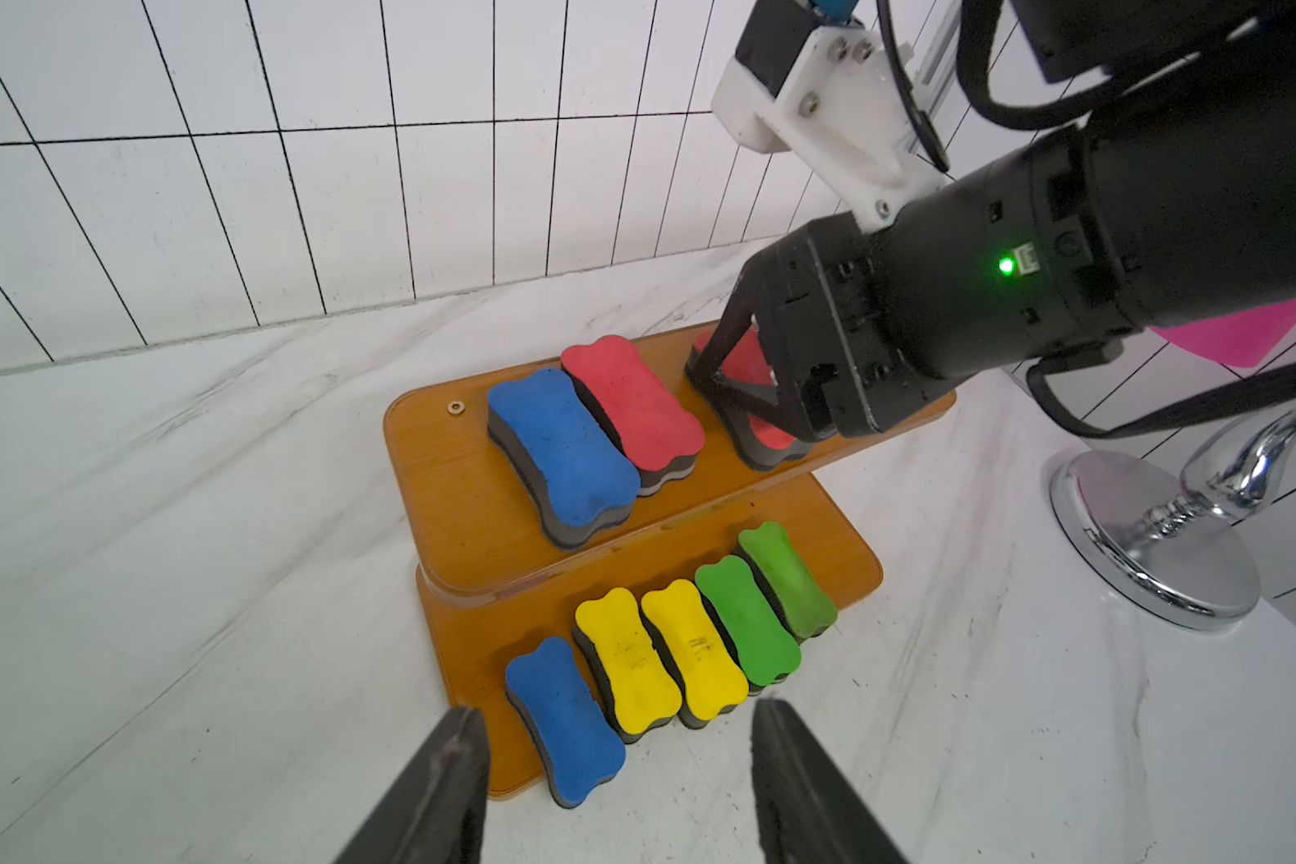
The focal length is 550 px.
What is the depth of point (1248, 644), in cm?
41.5
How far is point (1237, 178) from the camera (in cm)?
10.5
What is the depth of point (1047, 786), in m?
0.324
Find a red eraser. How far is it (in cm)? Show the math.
Pixel: (661, 437)
Edges: (595, 342), (682, 475)
Size in the image = √((682 - 595)² + (475 - 342)²) = 159 px
Actual size ≈ 6.8 cm
Distance from the camera = focal length · actual size / size in the image = 550 · 6.8 / 159 = 23.5 cm
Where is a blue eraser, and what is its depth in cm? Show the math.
Pixel: (579, 745)
Edges: (532, 738), (597, 703)
Size in the image = √((597 - 532)² + (738 - 703)²) = 74 px
Actual size ≈ 3.4 cm
Distance from the camera = focal length · actual size / size in the image = 550 · 3.4 / 74 = 25.3 cm
